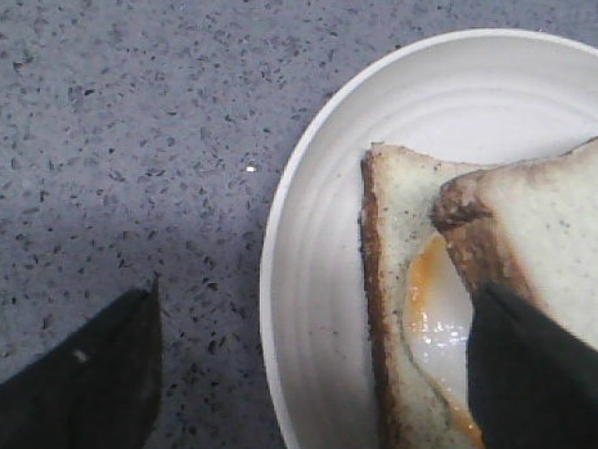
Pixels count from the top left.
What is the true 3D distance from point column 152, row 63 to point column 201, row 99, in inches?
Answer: 0.8 in
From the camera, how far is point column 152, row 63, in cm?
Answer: 21.0 cm
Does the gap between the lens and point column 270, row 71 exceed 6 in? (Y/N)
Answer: Y
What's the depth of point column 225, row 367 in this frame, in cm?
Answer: 18.8 cm
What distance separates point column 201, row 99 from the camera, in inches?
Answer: 8.3 in
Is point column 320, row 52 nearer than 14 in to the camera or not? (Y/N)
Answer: Y
